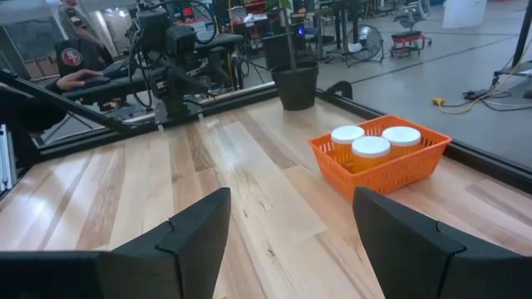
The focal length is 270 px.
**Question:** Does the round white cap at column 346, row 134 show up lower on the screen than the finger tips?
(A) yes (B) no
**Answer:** B

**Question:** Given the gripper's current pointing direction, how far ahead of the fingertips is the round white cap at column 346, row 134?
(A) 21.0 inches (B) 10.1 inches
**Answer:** B

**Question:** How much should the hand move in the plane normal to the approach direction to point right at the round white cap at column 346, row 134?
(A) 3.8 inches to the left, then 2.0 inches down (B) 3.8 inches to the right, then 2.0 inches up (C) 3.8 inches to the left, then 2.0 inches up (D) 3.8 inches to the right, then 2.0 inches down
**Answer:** D

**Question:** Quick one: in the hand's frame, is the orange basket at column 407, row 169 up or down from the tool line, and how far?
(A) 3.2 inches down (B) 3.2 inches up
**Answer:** A

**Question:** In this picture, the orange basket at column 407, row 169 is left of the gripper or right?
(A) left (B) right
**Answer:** B

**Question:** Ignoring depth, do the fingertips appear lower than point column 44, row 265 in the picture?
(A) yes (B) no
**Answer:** B

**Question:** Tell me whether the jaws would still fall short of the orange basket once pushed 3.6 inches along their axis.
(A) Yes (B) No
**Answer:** A

